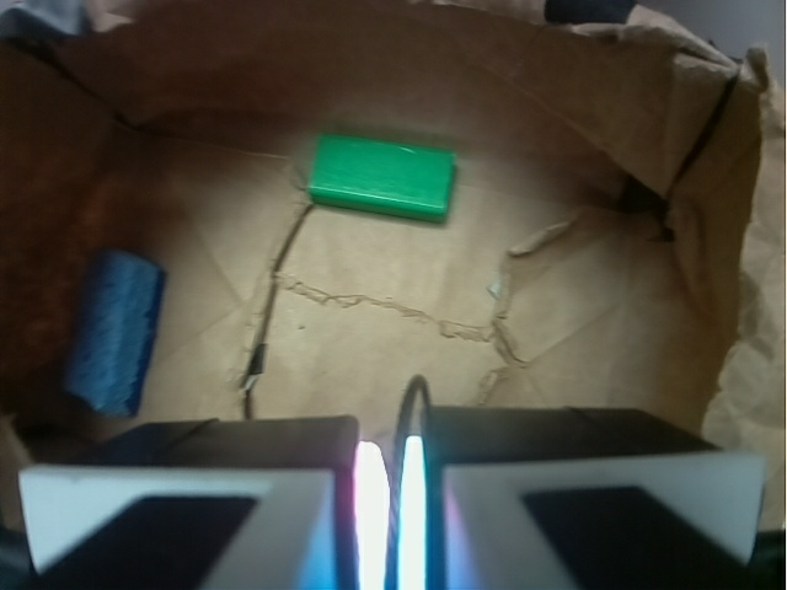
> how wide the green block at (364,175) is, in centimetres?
3.1 cm or so.
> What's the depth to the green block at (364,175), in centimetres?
17.5 cm or so.
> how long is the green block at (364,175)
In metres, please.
Estimated 0.060 m.
